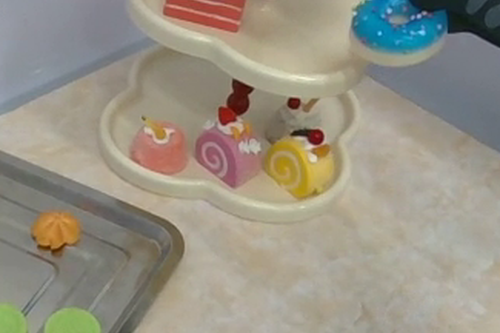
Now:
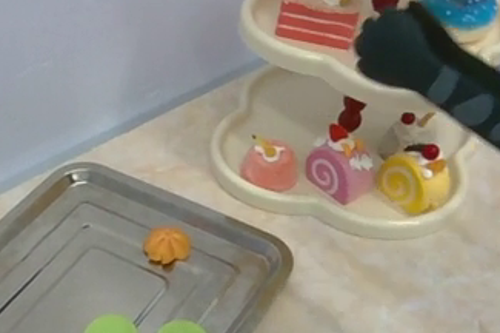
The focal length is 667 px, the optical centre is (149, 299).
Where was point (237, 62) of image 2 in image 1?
[124, 42]
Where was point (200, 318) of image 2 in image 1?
[91, 305]
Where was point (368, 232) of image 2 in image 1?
[257, 215]
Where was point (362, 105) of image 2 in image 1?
[249, 89]
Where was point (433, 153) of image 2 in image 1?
[317, 138]
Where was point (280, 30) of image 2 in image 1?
[168, 9]
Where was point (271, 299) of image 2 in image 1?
[162, 284]
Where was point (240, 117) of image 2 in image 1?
[130, 98]
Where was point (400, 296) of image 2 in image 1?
[288, 279]
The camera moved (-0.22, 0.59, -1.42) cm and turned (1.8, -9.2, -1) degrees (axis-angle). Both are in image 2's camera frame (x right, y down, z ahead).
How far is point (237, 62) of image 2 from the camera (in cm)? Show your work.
Match in image 1: (124, 42)
Lens distortion: small
With the camera's turn undone = (124, 42) rotated by (-1.8, 9.2, 1) degrees = (236, 65)
Disparity in y = 65 − 62 = 3 px, too small to triangulate
Depth ≈ 81.5 cm
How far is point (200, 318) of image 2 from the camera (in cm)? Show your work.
Match in image 1: (91, 305)
Lens distortion: small
With the camera's turn undone = (91, 305) rotated by (-1.8, 9.2, 1) degrees = (198, 326)
Disparity in y = 326 − 318 = 8 px, too small to triangulate
Depth ≈ 55.5 cm
